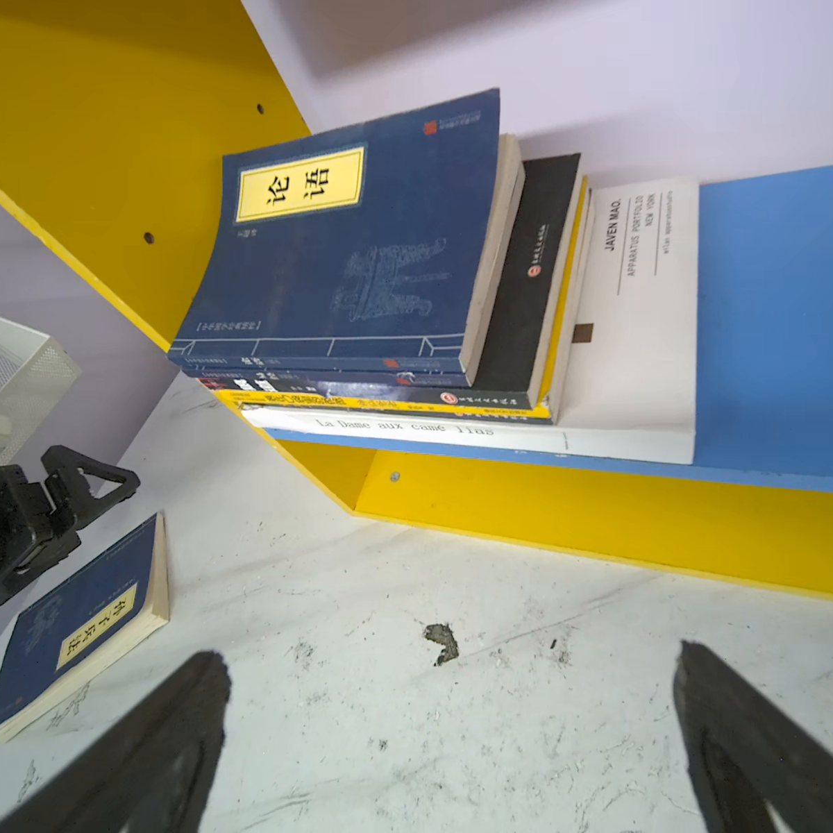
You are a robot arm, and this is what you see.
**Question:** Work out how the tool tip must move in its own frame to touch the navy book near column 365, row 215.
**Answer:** 38mm left, 60mm up and 195mm forward

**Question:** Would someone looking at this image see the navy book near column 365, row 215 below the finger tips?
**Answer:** No

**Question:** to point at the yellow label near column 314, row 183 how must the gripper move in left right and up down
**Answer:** 69mm left and 72mm up

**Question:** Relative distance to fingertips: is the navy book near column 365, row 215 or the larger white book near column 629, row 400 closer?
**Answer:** The larger white book

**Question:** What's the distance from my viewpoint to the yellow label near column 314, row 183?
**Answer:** 262mm

